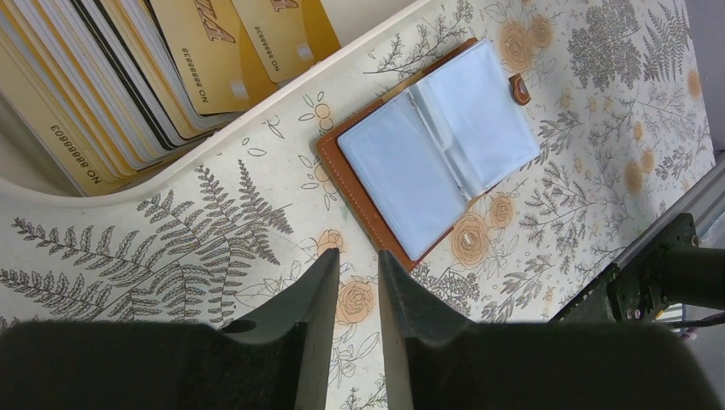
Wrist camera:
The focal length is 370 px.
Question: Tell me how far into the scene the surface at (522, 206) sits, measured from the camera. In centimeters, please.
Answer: 31.0 cm

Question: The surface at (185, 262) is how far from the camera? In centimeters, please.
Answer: 18.2 cm

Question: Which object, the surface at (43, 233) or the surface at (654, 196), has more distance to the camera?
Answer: the surface at (654, 196)

